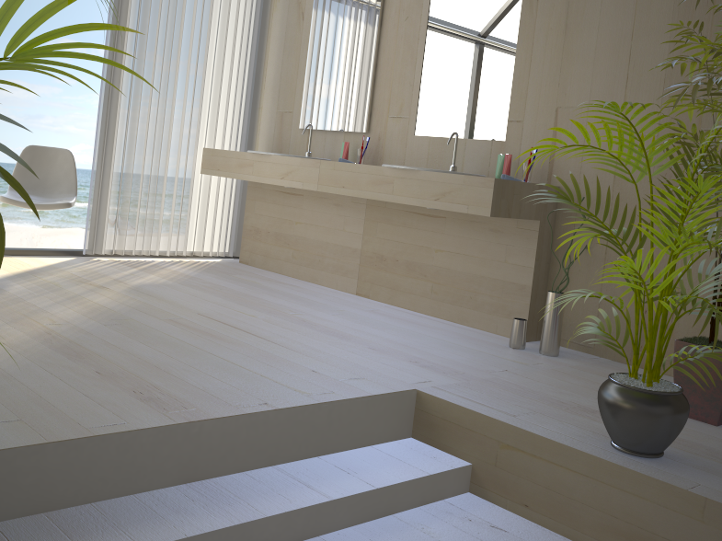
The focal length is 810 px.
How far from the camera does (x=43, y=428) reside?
81.9 inches

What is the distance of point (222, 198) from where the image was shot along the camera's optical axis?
5.63 metres

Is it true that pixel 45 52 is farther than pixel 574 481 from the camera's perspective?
No

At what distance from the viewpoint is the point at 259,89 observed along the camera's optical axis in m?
5.67

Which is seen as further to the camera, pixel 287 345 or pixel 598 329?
pixel 287 345

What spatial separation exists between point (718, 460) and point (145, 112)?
3895mm

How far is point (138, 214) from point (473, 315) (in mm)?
2289

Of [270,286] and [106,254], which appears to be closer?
[270,286]

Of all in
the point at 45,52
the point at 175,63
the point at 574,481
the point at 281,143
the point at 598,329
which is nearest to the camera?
the point at 45,52

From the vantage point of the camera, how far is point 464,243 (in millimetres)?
4295

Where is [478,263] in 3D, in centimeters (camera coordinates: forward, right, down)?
(423, 61, -4)

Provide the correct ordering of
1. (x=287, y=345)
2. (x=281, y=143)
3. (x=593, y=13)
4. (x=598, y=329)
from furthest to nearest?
1. (x=281, y=143)
2. (x=593, y=13)
3. (x=287, y=345)
4. (x=598, y=329)

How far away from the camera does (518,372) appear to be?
3369 mm

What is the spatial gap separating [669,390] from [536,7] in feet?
7.91

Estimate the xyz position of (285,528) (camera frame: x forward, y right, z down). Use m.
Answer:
(2.20, -0.20, 0.67)

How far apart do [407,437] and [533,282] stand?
139cm

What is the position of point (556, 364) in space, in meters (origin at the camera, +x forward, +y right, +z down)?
(3.61, 0.85, 0.40)

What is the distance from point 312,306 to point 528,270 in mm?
1130

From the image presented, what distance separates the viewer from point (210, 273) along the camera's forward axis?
5.06 metres

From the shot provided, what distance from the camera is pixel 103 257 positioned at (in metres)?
5.22

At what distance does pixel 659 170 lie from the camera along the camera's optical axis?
2.35 metres

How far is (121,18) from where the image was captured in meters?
4.92

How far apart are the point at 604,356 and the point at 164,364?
6.89 ft
